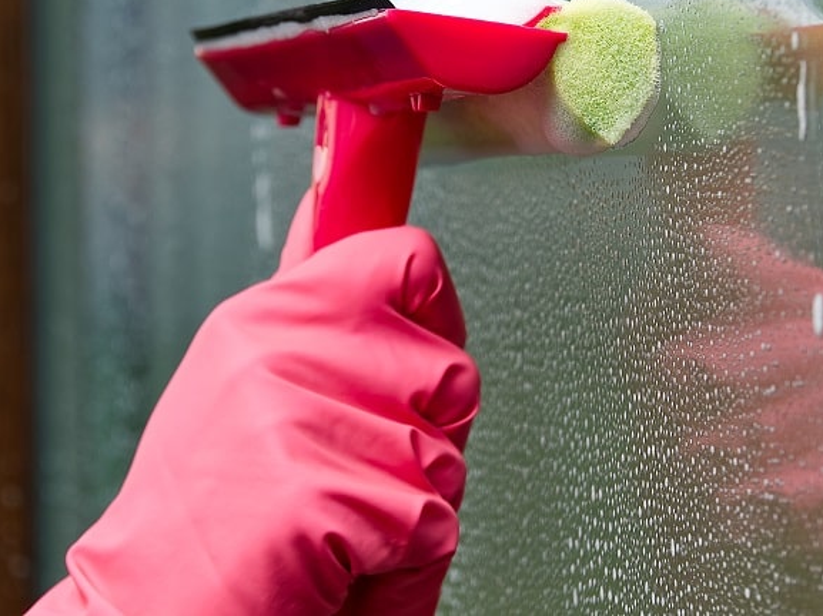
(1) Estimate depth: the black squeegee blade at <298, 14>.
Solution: roughly 67.2 cm
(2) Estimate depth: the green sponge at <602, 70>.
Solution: roughly 63.7 cm
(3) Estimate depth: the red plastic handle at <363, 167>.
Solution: roughly 67.9 cm
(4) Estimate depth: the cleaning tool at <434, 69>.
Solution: roughly 63.5 cm
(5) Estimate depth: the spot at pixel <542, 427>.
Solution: roughly 76.5 cm
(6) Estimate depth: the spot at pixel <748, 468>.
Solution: roughly 67.8 cm
